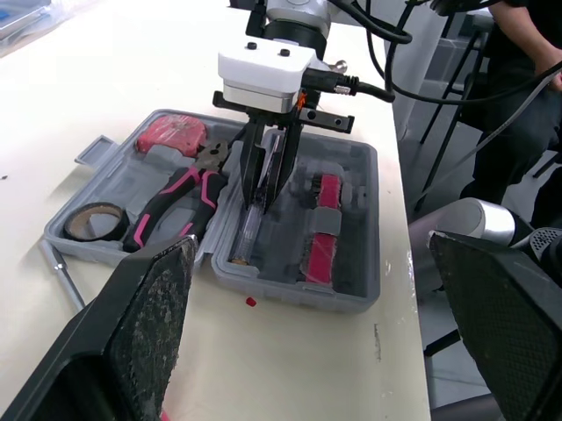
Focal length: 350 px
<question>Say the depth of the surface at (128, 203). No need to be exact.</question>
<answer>Around 0.29 m</answer>
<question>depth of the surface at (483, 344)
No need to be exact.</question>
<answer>Around 0.08 m</answer>
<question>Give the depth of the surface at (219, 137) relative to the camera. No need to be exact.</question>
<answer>Around 0.35 m</answer>
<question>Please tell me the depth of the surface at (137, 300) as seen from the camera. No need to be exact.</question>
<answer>Around 0.06 m</answer>
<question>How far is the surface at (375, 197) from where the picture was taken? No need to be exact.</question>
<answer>Around 0.30 m</answer>
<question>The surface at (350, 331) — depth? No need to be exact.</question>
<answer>Around 0.24 m</answer>
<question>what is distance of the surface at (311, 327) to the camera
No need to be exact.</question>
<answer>Around 0.24 m</answer>
